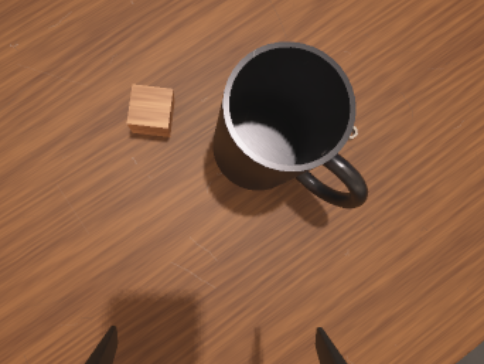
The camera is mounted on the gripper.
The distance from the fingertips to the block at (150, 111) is 16.3 cm.
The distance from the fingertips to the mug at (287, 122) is 18.4 cm.
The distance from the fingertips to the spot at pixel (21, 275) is 18.2 cm.
